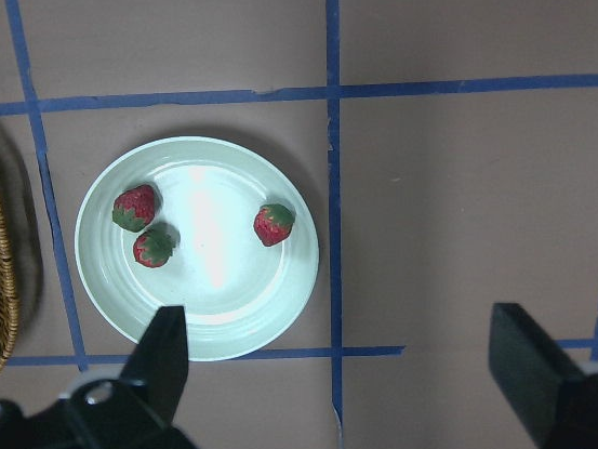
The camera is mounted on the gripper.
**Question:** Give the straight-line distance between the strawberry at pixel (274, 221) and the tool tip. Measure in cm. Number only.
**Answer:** 23.7

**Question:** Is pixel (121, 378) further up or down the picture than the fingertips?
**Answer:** down

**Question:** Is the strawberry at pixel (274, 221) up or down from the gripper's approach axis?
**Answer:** down

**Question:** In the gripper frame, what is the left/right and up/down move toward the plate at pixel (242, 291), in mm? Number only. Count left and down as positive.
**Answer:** +68, +101

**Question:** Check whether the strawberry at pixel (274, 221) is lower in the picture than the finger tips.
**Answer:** no

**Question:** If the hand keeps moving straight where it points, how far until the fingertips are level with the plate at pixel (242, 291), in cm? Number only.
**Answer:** 26.3

